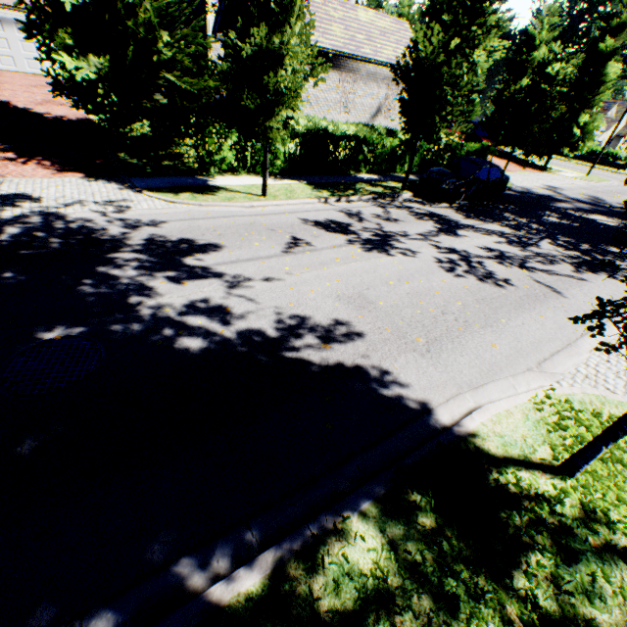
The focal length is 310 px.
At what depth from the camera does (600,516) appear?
344 cm

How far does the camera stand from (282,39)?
7945mm

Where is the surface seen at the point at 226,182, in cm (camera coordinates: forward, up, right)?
(1181, 493, -327)

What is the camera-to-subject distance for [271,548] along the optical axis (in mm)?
2820

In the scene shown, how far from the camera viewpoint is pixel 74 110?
15.5 metres

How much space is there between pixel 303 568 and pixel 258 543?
0.48 m

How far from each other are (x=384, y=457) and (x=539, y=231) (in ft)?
41.6

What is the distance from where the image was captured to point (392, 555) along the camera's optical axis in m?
2.82

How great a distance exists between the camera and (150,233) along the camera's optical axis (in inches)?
304

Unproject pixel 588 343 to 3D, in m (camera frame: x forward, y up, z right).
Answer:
(6.31, -0.60, 5.53)

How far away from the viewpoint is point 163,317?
529 centimetres

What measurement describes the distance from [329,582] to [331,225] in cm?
881

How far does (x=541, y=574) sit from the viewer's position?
2902 mm

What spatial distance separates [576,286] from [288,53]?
983 centimetres

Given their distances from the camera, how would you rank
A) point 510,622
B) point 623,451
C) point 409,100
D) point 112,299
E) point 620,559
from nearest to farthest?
point 510,622 → point 620,559 → point 623,451 → point 112,299 → point 409,100

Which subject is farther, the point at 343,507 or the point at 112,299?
the point at 112,299

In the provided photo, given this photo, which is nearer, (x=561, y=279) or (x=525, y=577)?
(x=525, y=577)

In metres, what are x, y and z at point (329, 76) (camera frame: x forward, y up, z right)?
(16.17, 12.20, 0.83)

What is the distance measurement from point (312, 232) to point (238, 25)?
17.3ft

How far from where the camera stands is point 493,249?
1002cm

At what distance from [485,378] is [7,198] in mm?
11823

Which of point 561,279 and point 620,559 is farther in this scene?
point 561,279

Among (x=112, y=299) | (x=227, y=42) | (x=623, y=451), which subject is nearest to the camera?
(x=623, y=451)
